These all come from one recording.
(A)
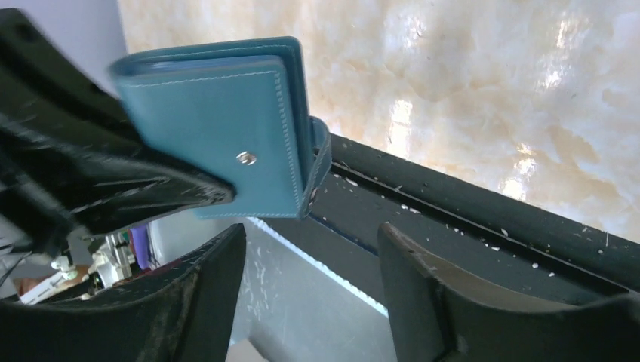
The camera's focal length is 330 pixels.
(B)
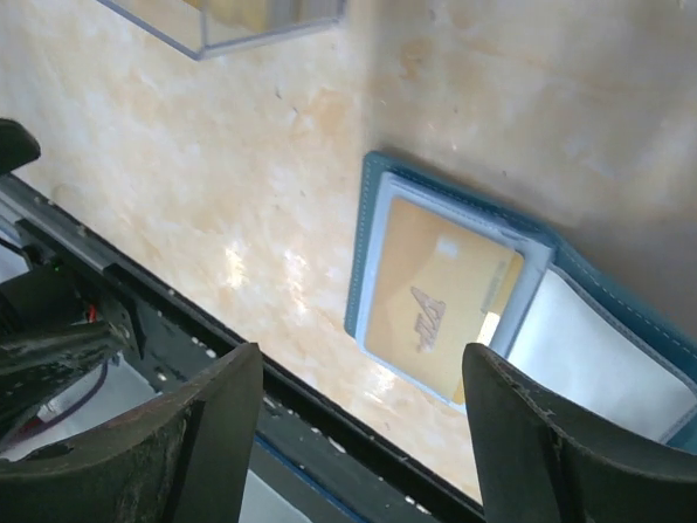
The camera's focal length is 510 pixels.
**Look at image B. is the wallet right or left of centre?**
right

